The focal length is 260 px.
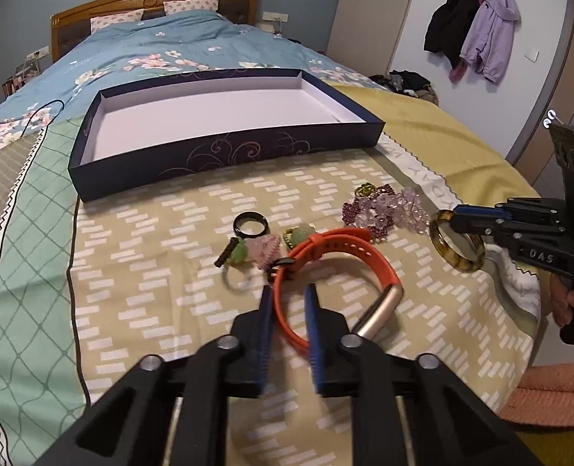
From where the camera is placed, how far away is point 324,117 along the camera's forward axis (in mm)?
294

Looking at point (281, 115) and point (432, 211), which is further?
point (281, 115)

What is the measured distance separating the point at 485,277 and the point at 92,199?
316 mm

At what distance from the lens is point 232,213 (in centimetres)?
16.7

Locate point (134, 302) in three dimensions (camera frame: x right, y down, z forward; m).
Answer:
(-0.081, 0.037, 0.114)

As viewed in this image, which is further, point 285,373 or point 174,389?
point 285,373

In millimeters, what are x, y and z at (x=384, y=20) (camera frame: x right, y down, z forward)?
(820, -1785, 1469)

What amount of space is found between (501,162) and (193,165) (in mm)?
549

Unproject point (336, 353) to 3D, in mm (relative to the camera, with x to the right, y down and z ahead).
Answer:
(16, 39, 75)

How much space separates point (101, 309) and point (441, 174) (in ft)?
1.11

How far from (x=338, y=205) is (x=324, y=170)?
45mm

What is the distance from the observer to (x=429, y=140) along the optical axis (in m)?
0.33

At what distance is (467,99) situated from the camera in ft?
3.92

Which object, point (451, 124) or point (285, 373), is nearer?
point (285, 373)

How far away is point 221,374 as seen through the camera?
0.213ft

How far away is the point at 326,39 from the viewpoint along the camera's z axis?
6.993ft

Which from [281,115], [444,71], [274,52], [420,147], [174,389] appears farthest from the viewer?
[444,71]

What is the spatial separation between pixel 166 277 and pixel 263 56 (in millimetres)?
1060

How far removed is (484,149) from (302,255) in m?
0.50

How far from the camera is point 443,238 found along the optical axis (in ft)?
0.62

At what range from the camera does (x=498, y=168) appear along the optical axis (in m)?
0.34

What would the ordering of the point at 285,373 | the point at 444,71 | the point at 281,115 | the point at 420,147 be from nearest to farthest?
1. the point at 285,373
2. the point at 281,115
3. the point at 420,147
4. the point at 444,71

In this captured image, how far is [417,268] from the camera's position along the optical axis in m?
0.16
